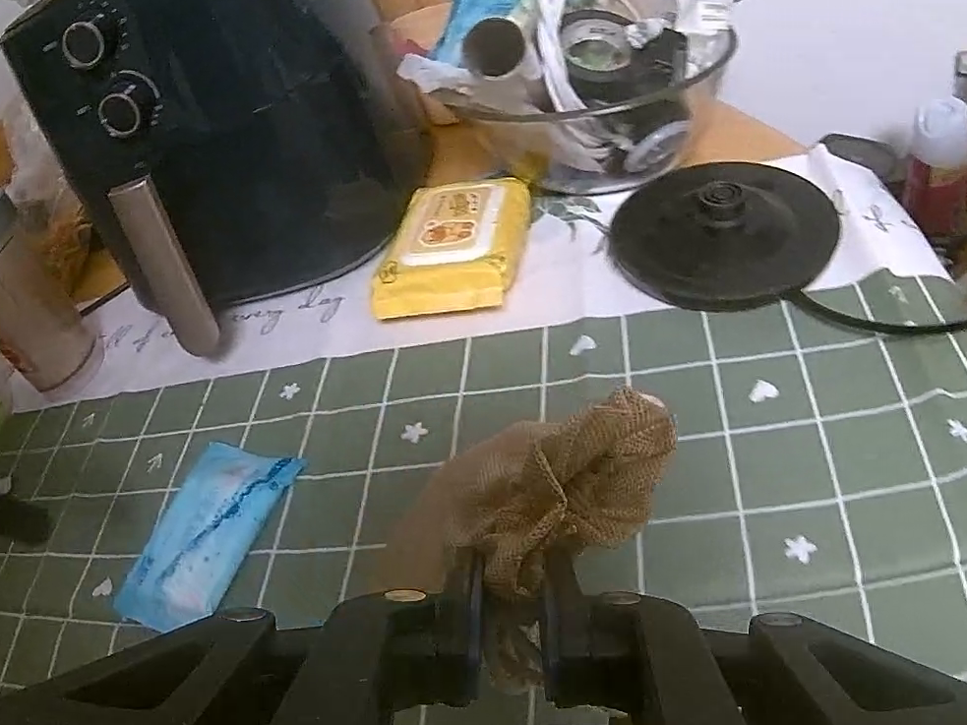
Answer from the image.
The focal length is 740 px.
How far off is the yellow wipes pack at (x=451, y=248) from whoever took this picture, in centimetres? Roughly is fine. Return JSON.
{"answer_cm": 46}

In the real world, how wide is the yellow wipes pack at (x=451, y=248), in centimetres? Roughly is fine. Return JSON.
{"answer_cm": 9}

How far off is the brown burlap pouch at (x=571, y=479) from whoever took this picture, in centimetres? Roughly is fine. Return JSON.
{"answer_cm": 14}

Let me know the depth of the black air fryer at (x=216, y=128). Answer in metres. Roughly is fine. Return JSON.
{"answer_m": 0.43}

